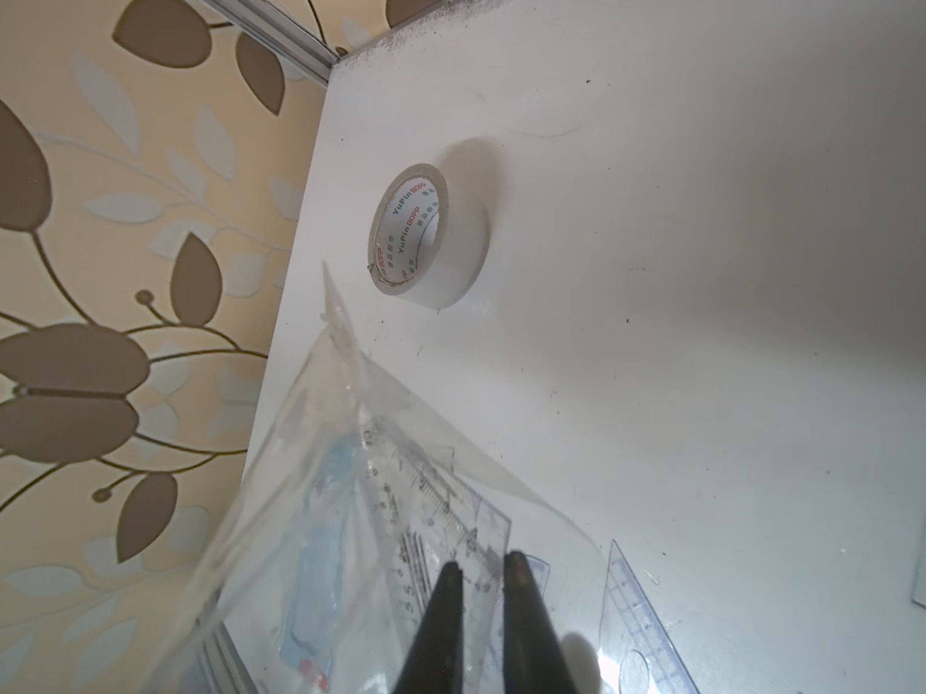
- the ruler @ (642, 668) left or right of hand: Right
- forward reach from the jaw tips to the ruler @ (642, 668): 5.4 cm
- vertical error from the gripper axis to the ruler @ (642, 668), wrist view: 13.6 cm down
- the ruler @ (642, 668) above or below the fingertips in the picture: Below
